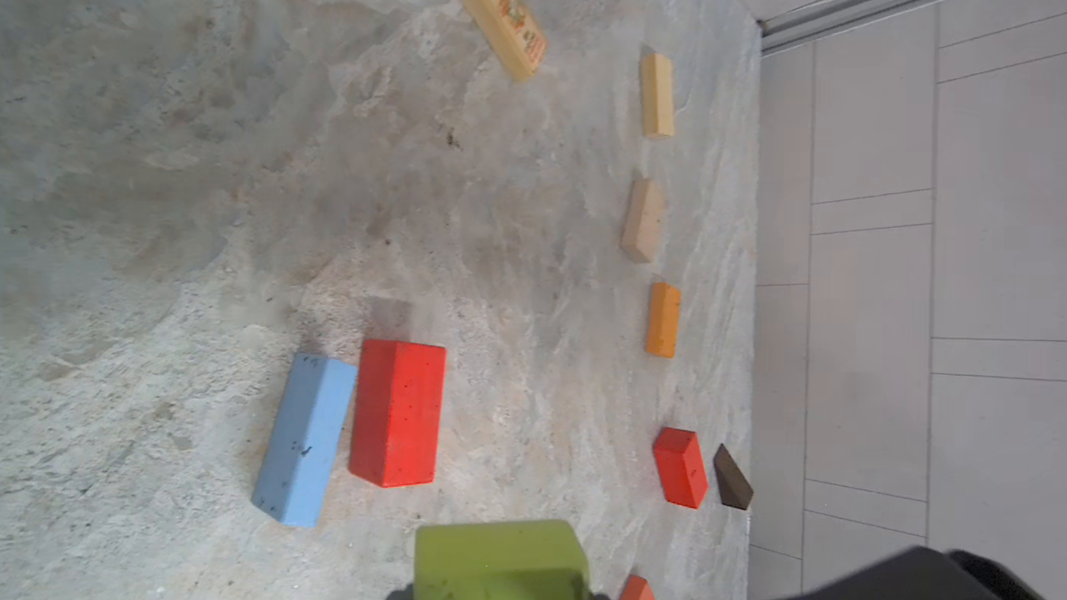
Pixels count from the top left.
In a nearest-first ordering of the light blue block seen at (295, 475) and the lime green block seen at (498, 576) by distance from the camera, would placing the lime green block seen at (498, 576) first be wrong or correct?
correct

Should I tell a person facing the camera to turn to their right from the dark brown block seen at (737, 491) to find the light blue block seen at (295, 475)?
yes

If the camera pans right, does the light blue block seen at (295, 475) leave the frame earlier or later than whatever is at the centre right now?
earlier

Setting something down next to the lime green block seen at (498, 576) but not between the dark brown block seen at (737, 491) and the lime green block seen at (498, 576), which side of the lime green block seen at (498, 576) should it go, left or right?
left

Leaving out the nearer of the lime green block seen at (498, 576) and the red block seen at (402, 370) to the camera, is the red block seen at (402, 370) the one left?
yes

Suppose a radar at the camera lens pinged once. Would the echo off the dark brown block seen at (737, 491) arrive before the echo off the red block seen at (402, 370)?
no

